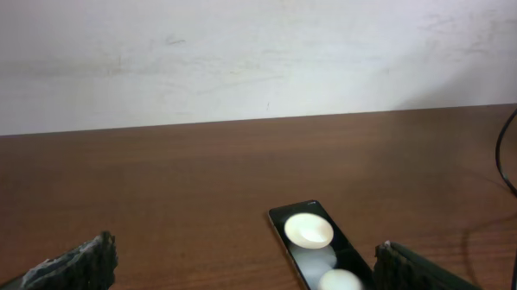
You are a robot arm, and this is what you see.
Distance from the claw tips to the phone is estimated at 0.221 meters.
